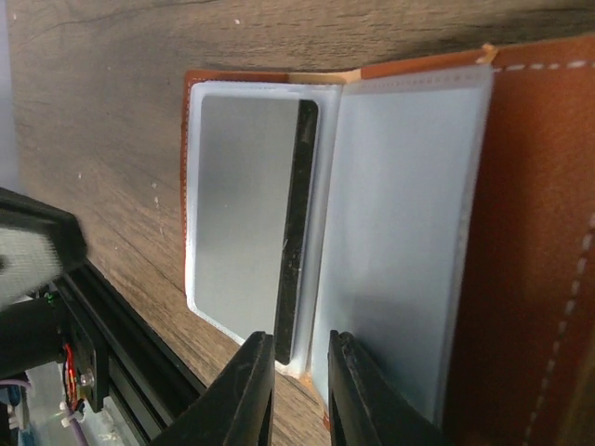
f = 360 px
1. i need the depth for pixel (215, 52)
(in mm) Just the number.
149
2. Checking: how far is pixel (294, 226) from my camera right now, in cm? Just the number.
10.8
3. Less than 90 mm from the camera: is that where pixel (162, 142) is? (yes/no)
no
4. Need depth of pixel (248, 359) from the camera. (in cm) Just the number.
7.5
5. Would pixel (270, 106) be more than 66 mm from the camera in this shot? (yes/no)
yes
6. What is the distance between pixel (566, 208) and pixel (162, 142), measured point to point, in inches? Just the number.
7.0
